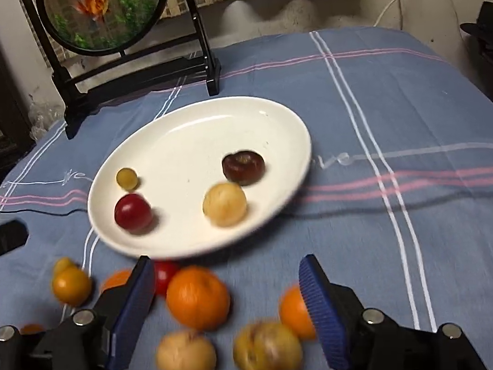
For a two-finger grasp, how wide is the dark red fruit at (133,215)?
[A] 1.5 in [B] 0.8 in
[A] 1.5 in
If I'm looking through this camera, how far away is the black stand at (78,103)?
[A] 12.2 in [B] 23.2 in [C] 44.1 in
[B] 23.2 in
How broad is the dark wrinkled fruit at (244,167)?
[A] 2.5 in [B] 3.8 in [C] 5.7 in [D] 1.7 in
[D] 1.7 in
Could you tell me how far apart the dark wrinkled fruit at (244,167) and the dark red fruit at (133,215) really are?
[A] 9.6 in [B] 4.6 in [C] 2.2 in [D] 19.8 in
[B] 4.6 in
